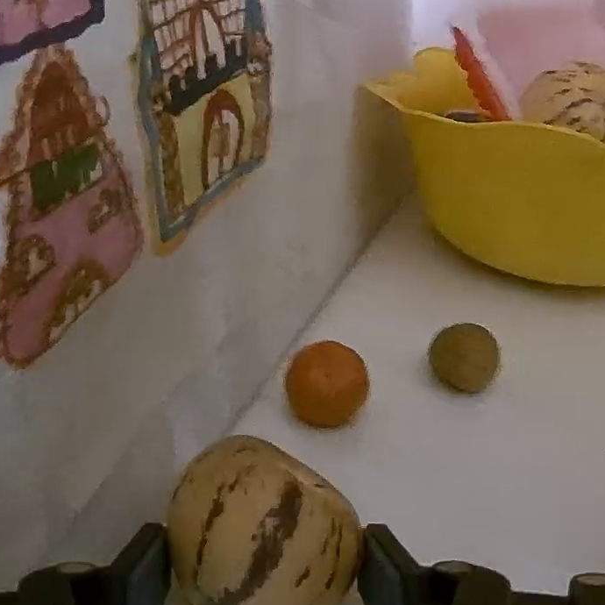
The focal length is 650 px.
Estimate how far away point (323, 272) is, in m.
0.302
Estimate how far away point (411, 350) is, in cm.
27.2
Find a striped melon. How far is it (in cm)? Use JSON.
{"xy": [263, 534], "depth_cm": 13.0}
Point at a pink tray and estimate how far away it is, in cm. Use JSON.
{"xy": [583, 30], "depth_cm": 27.5}
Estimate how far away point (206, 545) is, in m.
0.132
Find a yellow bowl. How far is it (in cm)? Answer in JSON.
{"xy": [557, 205], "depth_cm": 26.1}
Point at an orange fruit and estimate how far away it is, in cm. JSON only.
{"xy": [326, 382], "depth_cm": 22.0}
